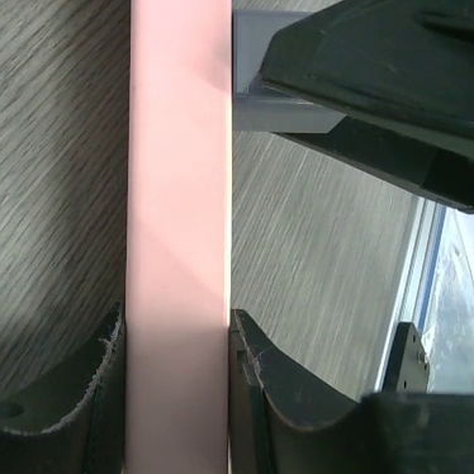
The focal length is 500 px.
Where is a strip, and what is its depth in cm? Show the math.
Location: (179, 202)
Endpoints: (127, 241), (229, 242)
Size in pixels = √((229 - 127)² + (242 - 241)²) = 102 px
Physical size ≈ 2.6 cm
Distance = focal length × physical size / size in pixels = 500 × 2.6 / 102 = 12.7 cm
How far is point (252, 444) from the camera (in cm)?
8.2
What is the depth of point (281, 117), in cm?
14.6
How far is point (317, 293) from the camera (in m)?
0.274
